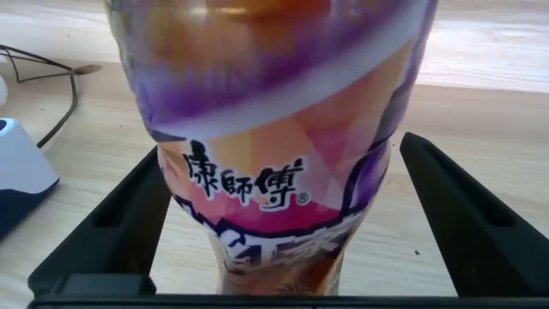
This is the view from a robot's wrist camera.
The camera sees the point at column 131, row 161 at a depth of 309 mm.
From the camera's viewpoint, the closer of the point at column 24, row 60 and the point at column 488, row 62 is the point at column 488, row 62.
The point at column 16, row 292 is at a depth of 197 mm.
The straight-line distance between the point at column 16, row 292 and the point at column 78, row 128 is 225 mm.
The distance from the point at column 24, row 60 to the point at column 488, row 62 is 754 mm.
The extra depth of the point at column 15, row 98 over the point at column 381, row 276 is 214 mm.
Measured from the camera, the point at column 78, row 128 is 364 mm away.
As the crow flies, the point at column 15, row 98 to the point at column 381, row 276 is 542 mm.
